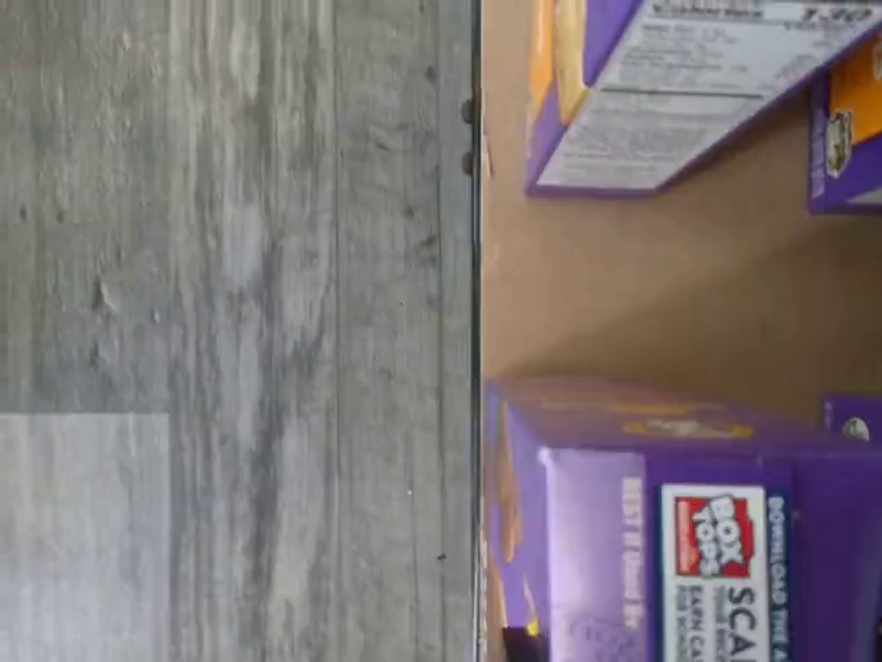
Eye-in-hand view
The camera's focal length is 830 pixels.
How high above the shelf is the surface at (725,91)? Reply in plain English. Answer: It's 13.1 cm up.
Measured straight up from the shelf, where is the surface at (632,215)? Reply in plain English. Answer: Its height is 0.0 cm.
